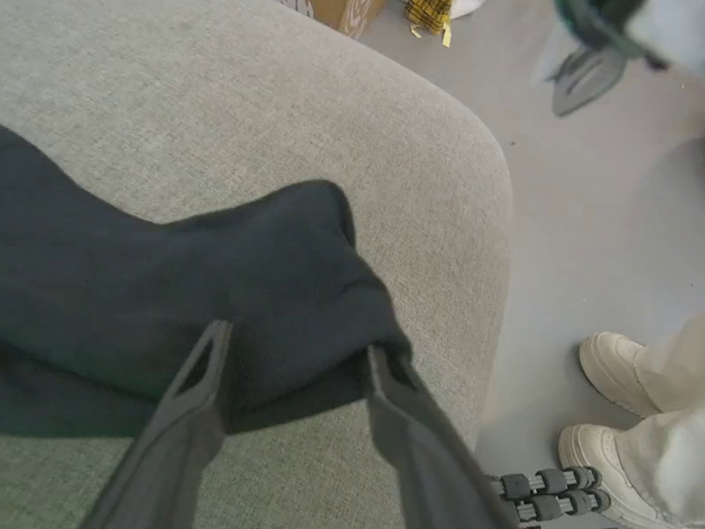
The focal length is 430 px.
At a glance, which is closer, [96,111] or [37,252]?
[37,252]

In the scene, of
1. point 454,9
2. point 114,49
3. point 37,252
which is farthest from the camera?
point 454,9

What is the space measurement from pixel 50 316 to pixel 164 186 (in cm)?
9.3

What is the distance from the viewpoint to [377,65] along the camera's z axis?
34.1 centimetres

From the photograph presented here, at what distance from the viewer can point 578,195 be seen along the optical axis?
1053 mm

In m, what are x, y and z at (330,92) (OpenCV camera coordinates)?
(-0.015, -0.117, 0.296)

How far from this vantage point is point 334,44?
33.8 cm

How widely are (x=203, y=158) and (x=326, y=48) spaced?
0.167m

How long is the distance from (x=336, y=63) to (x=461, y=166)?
0.123m

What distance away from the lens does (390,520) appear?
15.8 cm

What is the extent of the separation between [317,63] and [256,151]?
118mm

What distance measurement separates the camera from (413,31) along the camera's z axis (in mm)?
1183

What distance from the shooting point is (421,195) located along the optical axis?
0.260 meters

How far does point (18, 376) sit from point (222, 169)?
13.2 centimetres

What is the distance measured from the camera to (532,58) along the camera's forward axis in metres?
1.312

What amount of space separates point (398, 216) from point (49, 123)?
0.594 ft

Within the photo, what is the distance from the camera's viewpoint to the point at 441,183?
0.894ft

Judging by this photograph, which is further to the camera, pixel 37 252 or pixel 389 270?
pixel 389 270

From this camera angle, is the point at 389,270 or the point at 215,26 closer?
the point at 389,270

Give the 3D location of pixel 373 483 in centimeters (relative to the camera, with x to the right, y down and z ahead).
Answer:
(0.8, 8.2, 16.3)

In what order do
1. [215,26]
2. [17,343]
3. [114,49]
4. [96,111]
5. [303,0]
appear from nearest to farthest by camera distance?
[17,343] < [96,111] < [114,49] < [215,26] < [303,0]

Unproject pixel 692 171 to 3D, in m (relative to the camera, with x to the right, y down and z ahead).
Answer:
(0.959, -0.264, 1.286)

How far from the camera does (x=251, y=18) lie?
320 mm
